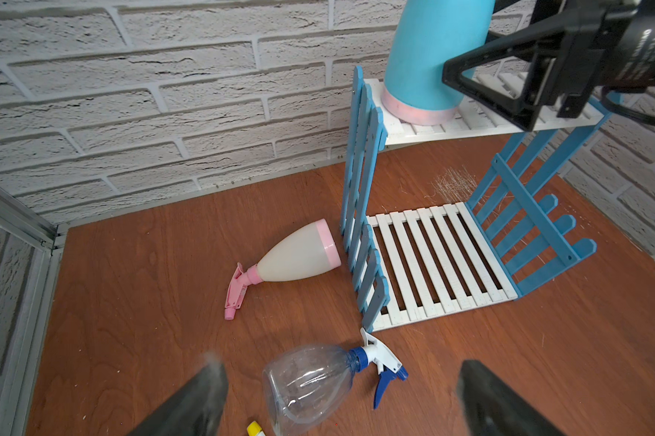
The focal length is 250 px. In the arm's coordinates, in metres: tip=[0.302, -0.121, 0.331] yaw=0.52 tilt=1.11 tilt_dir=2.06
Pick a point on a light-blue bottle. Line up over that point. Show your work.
Light-blue bottle: at (443, 28)
Spot straight below the gripper: (331, 410)
Offset right in the image ≈ 0.077 m
Offset up in the image ≈ 0.222 m
Image right, in the arm's axes = (cos(yaw), sin(yaw)) = (cos(0.52), sin(0.52)) = (0.868, 0.497)
Image up, in the arm's axes = (-sin(yaw), cos(yaw)) = (-0.497, 0.868)
Move = offset right × image right + offset up × image up = 0.077 × (0.868, 0.497) + 0.222 × (-0.497, 0.868) = (-0.043, 0.231) m
Goal = tip + move = (0.302, -0.121) + (-0.043, 0.231) = (0.259, 0.110) m
Distance to move = √((-0.043)² + 0.231²) = 0.235 m
Lined up already (within 0.02 m)? 0.235 ≥ 0.02, so no
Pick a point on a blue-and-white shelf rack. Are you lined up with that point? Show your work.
Blue-and-white shelf rack: at (378, 130)
Spot straight below the gripper: (331, 410)
Offset right in the image ≈ 0.036 m
Offset up in the image ≈ 0.201 m
Image right, in the arm's axes = (cos(yaw), sin(yaw)) = (cos(0.52), sin(0.52)) = (0.868, 0.497)
Image up, in the arm's axes = (-sin(yaw), cos(yaw)) = (-0.497, 0.868)
Move = offset right × image right + offset up × image up = 0.036 × (0.868, 0.497) + 0.201 × (-0.497, 0.868) = (-0.069, 0.192) m
Goal = tip + move = (0.302, -0.121) + (-0.069, 0.192) = (0.233, 0.071) m
Distance to move = √((-0.069)² + 0.192²) = 0.204 m
Lined up (within 0.02 m)? 0.204 ≥ 0.02, so no
